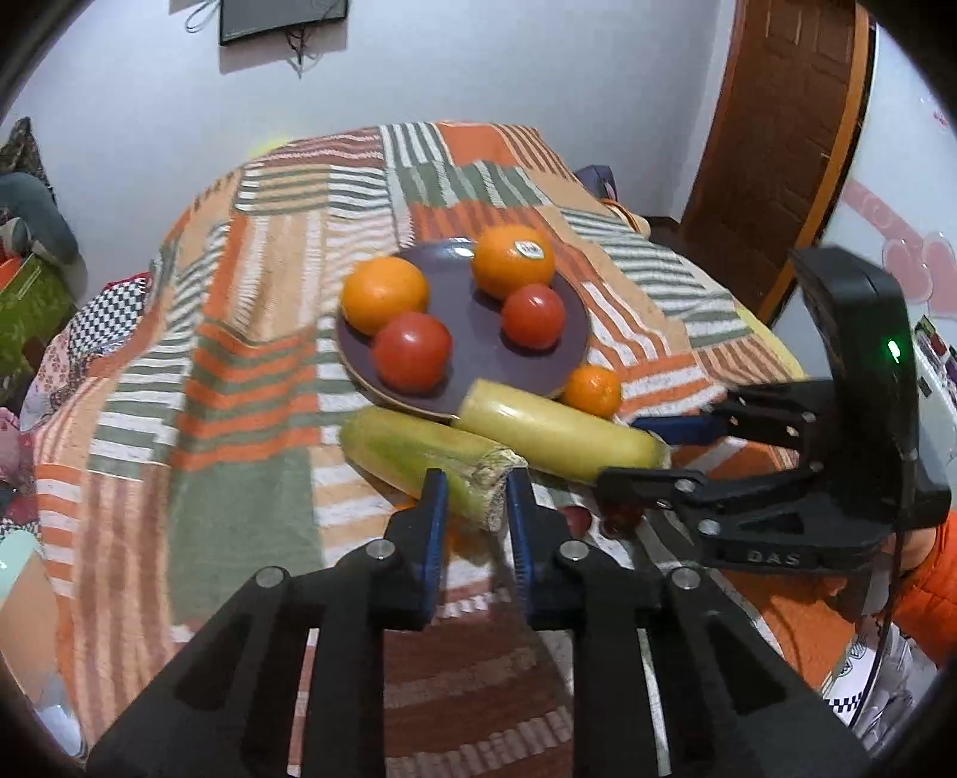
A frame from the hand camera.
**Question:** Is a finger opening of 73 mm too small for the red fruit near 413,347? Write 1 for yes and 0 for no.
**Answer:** 0

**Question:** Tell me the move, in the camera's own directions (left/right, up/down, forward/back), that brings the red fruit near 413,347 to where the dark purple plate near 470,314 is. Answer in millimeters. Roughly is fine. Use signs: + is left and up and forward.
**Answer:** -31, 35, 82

